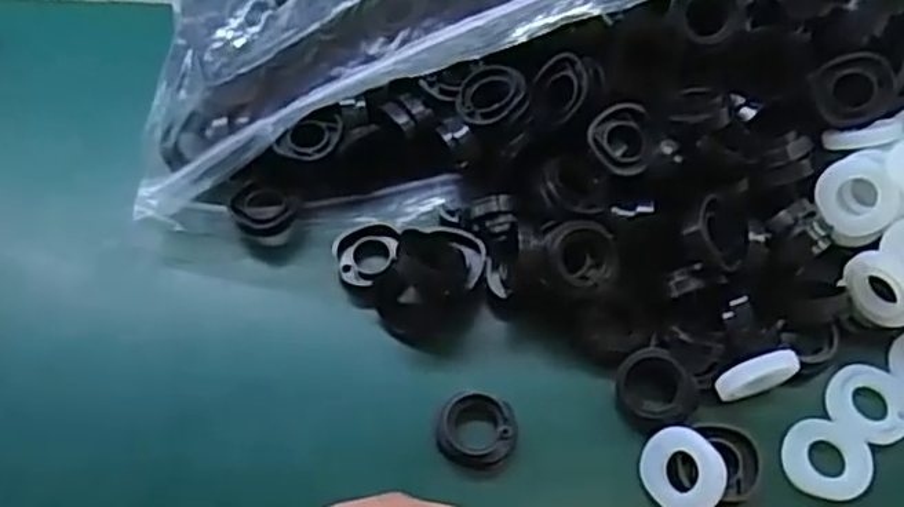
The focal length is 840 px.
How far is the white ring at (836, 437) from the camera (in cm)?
27.2
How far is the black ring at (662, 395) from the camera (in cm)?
28.0
